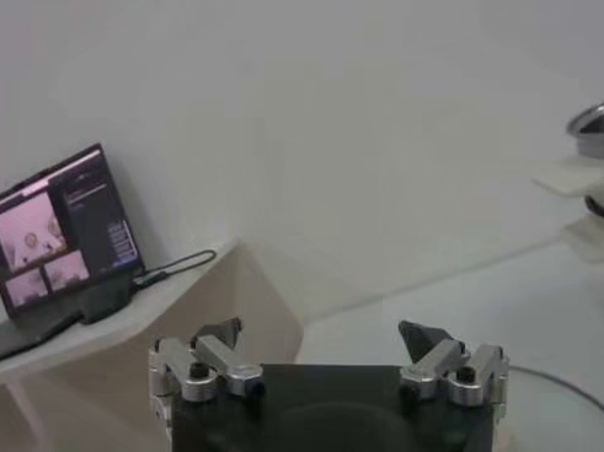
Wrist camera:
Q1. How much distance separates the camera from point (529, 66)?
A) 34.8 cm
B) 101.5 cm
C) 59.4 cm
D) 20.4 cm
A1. C

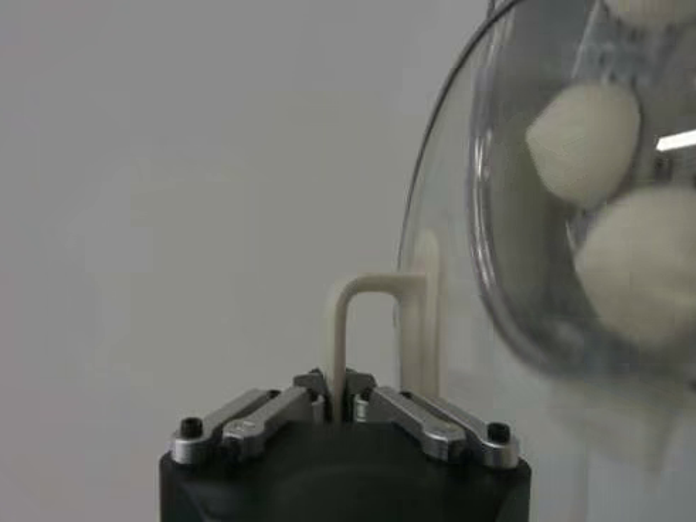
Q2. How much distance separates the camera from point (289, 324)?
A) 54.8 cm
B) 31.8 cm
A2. A

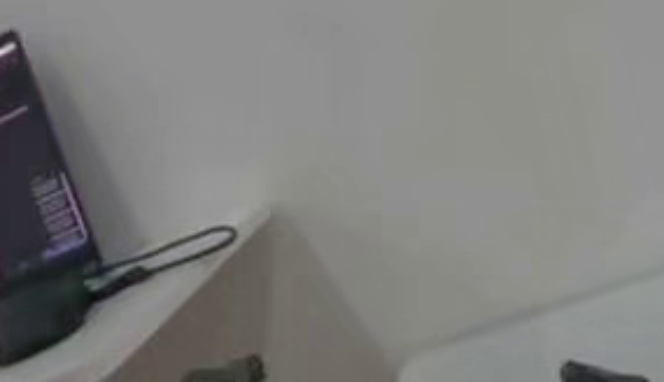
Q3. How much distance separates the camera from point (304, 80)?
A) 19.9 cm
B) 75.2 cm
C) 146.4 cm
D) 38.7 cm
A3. B

